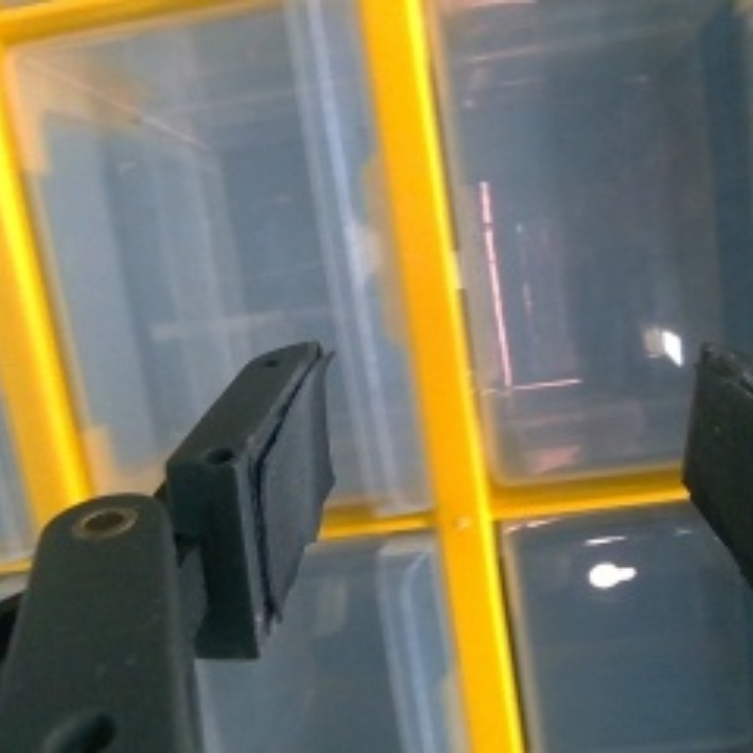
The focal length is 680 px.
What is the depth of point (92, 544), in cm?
6.5
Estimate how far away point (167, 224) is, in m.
0.15
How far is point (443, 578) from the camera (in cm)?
15.6
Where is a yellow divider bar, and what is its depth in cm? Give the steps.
Position in the image: (443, 334)
Opposite edges: (419, 378), (468, 371)
Apparent span = sqrt((468 - 419)^2 + (378 - 371)^2) = 49 px
Physical span ≈ 1.1 cm
Distance = focal length * physical span / apparent span = 680 * 1.1 / 49 = 15.3 cm
